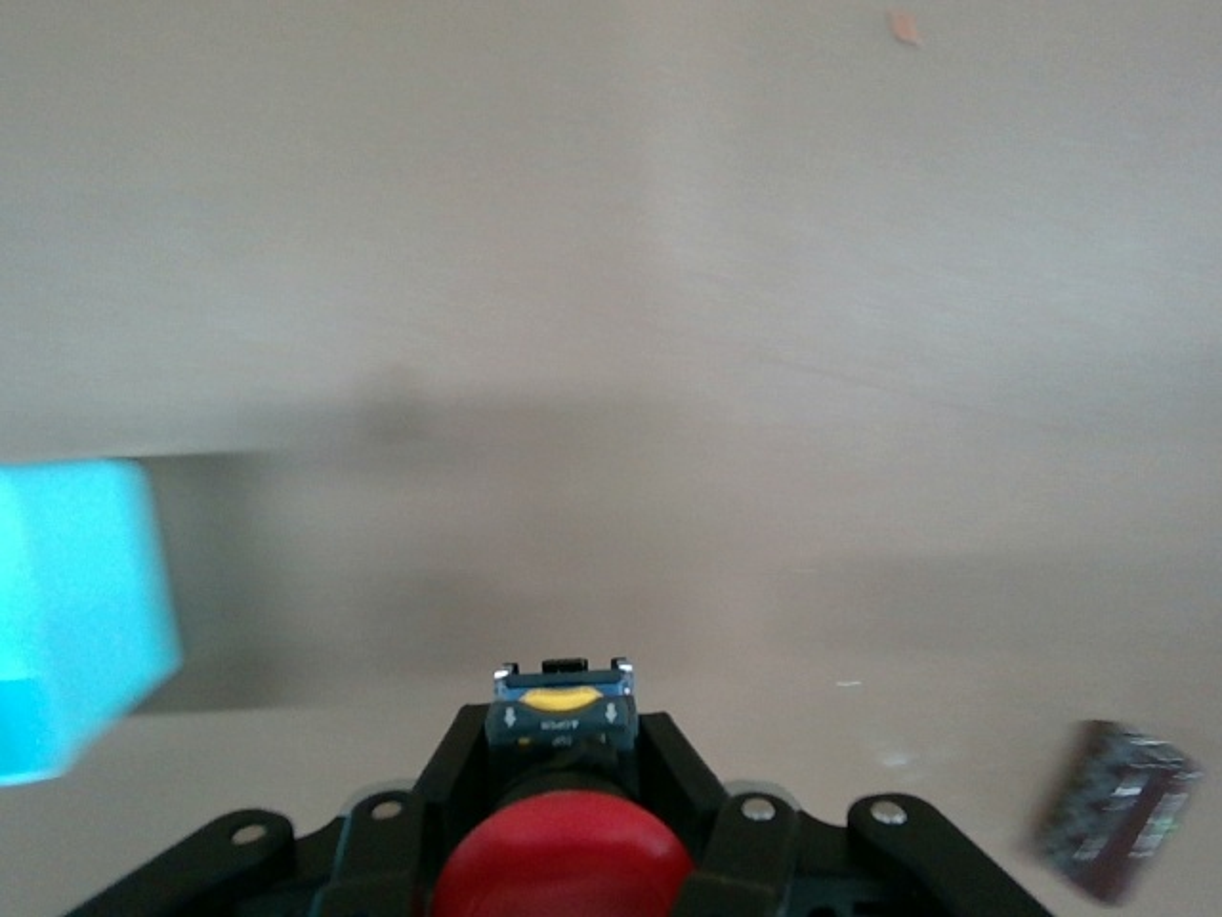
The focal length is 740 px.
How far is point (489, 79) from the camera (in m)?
0.270
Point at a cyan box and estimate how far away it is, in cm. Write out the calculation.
Location: (86, 616)
Edge pixels: (90, 461), (90, 740)
Size in pixels = 740 - 461 = 279 px
Actual size ≈ 10.3 cm
Depth = focal length · actual size / size in pixels = 740 · 10.3 / 279 = 27.3 cm
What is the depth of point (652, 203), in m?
0.273
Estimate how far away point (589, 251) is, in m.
0.277
